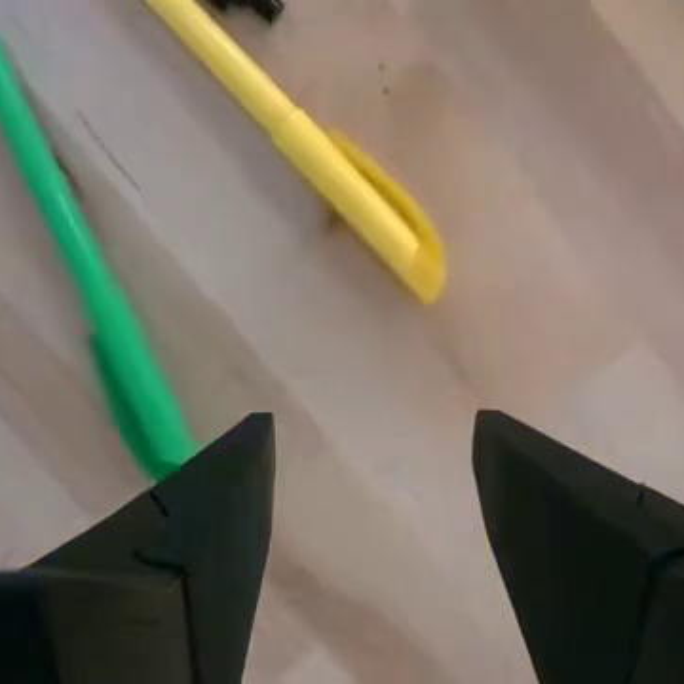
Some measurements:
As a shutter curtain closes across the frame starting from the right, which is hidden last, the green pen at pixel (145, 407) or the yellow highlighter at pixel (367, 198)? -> The green pen.
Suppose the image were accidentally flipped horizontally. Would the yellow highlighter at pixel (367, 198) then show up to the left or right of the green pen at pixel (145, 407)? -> Left.
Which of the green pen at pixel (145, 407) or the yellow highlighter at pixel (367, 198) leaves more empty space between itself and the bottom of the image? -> The yellow highlighter.
